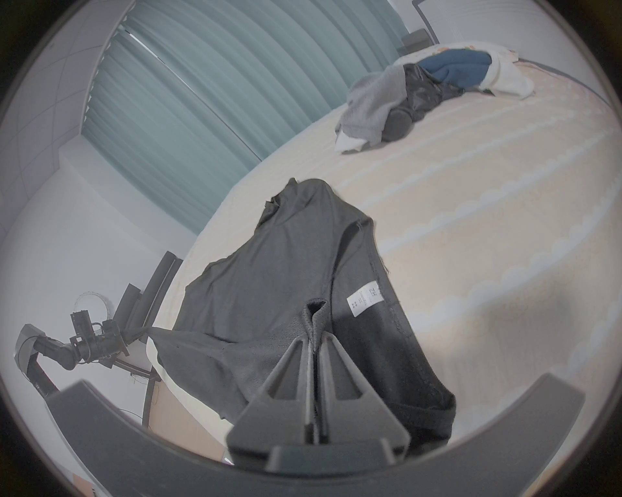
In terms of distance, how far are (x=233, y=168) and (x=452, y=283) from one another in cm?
187.8

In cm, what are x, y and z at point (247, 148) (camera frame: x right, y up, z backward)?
(-58.2, 93.5, -136.3)

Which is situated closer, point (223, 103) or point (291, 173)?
point (291, 173)

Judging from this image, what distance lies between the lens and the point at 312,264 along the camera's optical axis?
200 mm

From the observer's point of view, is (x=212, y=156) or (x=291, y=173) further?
(x=212, y=156)

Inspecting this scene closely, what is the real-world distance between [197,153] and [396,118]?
1.892 m

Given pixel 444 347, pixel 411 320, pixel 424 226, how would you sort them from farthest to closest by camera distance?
pixel 424 226 → pixel 411 320 → pixel 444 347

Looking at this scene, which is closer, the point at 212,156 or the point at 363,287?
the point at 363,287

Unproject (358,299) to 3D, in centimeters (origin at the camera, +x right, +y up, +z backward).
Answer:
(4.2, -4.4, -14.0)

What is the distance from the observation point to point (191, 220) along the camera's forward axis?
207.9 centimetres

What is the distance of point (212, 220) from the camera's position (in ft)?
3.298

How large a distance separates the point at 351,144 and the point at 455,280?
0.299m

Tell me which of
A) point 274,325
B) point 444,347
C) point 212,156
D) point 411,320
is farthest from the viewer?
point 212,156

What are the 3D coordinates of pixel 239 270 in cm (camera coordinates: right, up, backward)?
(-13.6, -4.2, -30.5)

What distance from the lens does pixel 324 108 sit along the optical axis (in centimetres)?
109.8

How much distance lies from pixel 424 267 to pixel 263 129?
1.612 m

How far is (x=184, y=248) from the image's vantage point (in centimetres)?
208.7

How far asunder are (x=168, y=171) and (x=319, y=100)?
1.798m

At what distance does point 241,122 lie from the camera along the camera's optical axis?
118.4cm

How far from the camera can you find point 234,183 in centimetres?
165.4

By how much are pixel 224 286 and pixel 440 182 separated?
38.1 cm

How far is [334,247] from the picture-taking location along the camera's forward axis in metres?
0.184

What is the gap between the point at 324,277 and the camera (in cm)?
17.9
